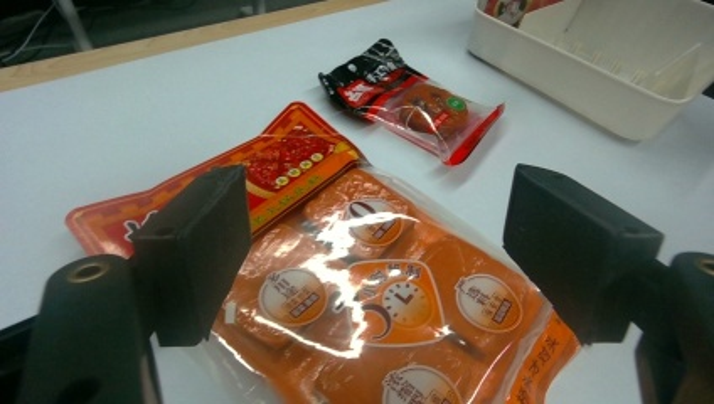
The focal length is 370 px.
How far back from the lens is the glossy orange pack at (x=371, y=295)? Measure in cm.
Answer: 19.3 cm.
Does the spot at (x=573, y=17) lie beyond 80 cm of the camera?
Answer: No.
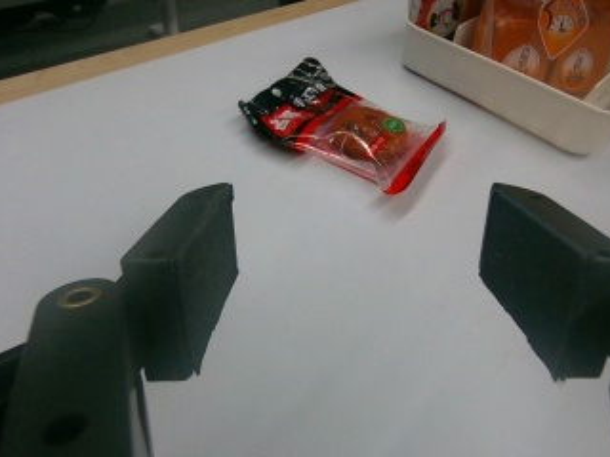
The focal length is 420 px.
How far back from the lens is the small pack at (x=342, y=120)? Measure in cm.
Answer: 32.9 cm.
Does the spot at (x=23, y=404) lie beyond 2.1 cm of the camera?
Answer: Yes.
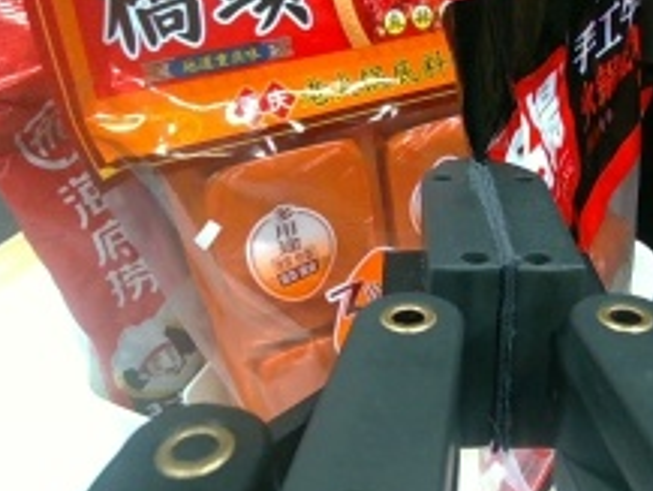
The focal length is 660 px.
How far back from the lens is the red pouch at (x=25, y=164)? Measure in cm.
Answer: 23.4 cm.
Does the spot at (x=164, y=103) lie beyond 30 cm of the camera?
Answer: No.
